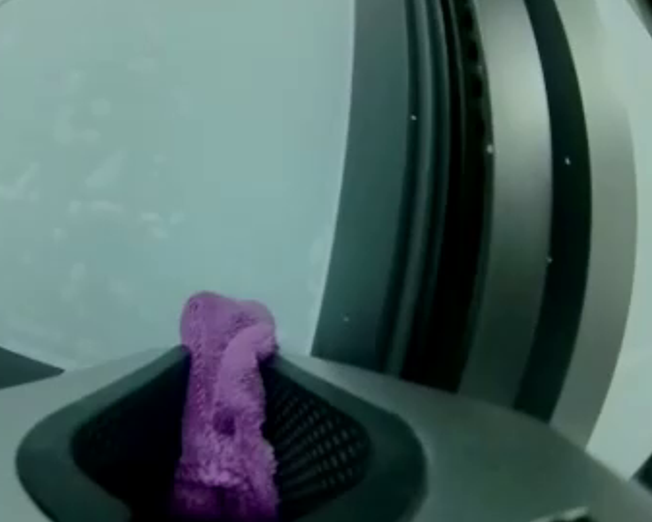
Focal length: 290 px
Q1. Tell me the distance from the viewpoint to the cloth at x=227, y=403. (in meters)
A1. ~0.093 m

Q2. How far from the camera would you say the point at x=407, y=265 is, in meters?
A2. ~0.109 m

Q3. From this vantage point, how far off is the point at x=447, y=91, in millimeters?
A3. ~101 mm

